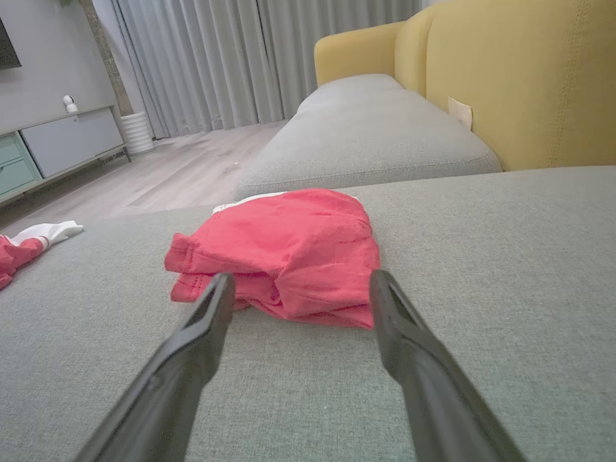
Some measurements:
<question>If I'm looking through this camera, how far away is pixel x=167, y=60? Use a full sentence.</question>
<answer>The distance between the camera and pixel x=167, y=60 comes out to 374.4 centimetres.</answer>
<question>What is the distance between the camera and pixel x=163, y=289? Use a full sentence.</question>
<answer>The range from the camera to pixel x=163, y=289 is 29.6 centimetres.</answer>
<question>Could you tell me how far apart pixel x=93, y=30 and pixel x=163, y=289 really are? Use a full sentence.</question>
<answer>Pixel x=93, y=30 and pixel x=163, y=289 sit about 381.7 centimetres from each other.</answer>
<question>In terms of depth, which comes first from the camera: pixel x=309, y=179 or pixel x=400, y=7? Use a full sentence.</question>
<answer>Of pixel x=309, y=179 and pixel x=400, y=7, the one in front from the camera's view is pixel x=309, y=179.</answer>
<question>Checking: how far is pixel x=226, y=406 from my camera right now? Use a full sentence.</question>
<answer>Pixel x=226, y=406 sits 19.0 centimetres from the camera.</answer>
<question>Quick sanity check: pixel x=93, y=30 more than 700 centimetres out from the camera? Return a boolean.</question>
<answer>False</answer>
